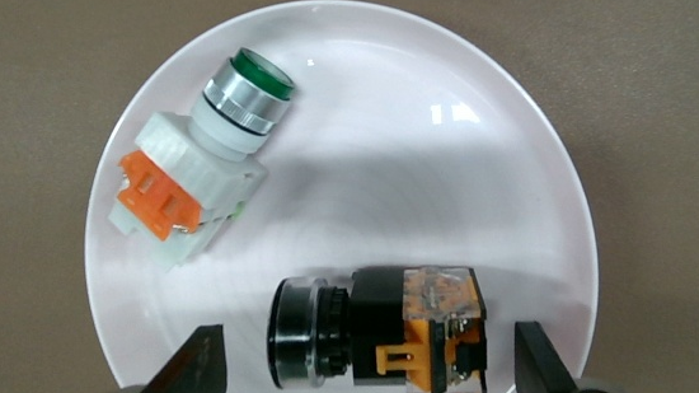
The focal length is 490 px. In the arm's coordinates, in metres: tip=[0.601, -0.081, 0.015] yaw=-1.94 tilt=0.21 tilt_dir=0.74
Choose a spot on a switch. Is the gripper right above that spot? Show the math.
Switch: pixel (374, 345)
Where the gripper would land: (369, 332)
Offset right in the picture ≈ 0.006 m
Offset up in the picture ≈ 0.002 m
Picture right, in the arm's axes = (cos(yaw), sin(yaw)) = (cos(-1.94), sin(-1.94)) = (-0.361, -0.933)
Picture up, in the arm's axes = (-sin(yaw), cos(yaw)) = (0.933, -0.361)
Move = offset right * picture right + offset up * picture up = 0.006 * (-0.361, -0.933) + 0.002 * (0.933, -0.361) = (0.000, -0.006) m
Goal = tip + move = (0.601, -0.081) + (0.000, -0.006) = (0.601, -0.087) m
Length of the move = sqrt(0.000^2 + (-0.006)^2) = 0.006 m
Lined up (within 0.02 m)? 0.006 < 0.02, so yes
